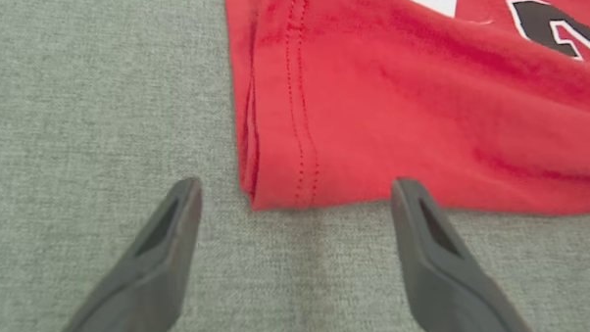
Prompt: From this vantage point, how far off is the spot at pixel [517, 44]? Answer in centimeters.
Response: 18.5 centimeters

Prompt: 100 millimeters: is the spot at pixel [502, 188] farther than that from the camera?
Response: yep

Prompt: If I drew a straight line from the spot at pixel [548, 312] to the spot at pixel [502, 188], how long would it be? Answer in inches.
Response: 1.6 inches

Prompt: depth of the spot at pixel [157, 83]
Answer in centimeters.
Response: 16.3 centimeters

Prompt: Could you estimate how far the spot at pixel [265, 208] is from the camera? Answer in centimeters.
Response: 14.5 centimeters

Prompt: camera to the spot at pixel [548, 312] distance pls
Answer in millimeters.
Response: 153 millimeters

